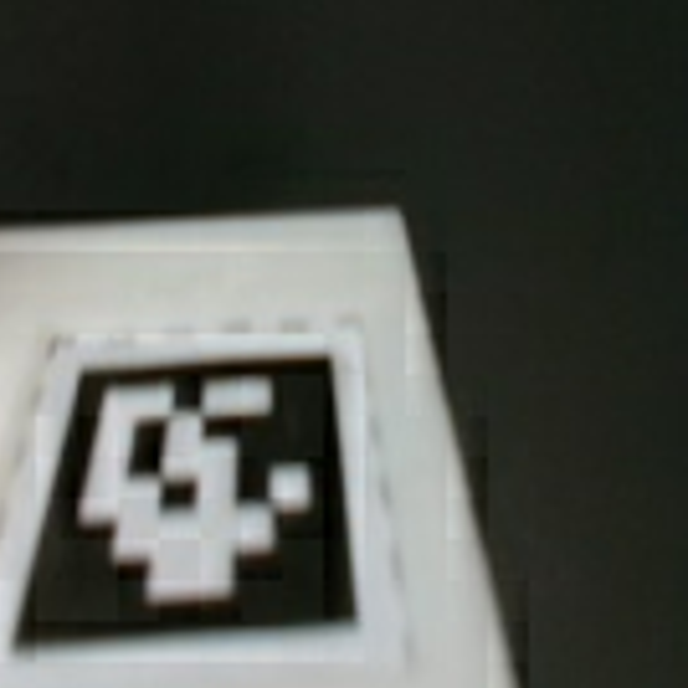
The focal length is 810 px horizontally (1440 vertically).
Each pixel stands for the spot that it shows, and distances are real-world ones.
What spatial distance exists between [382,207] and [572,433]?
1.67 inches

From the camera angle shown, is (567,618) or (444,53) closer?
(444,53)

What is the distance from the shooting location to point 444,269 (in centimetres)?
13.9

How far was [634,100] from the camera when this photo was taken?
0.449ft

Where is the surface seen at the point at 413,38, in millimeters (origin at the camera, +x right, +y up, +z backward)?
(11, 28, -131)

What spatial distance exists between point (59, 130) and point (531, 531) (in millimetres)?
92

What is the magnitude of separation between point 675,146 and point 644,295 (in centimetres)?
1.5

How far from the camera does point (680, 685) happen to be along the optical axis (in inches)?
6.38

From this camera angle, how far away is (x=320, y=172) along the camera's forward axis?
0.134m

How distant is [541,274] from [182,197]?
0.202ft

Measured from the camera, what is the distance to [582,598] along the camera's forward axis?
155mm

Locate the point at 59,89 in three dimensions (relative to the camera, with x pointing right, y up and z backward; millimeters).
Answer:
(-46, 23, -127)

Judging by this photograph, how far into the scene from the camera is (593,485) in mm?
151

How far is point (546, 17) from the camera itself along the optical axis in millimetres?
132

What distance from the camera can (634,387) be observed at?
0.148m

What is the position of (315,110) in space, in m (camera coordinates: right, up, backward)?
(-0.005, 0.022, -0.131)

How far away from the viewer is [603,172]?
0.455 feet

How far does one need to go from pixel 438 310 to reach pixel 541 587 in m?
0.037
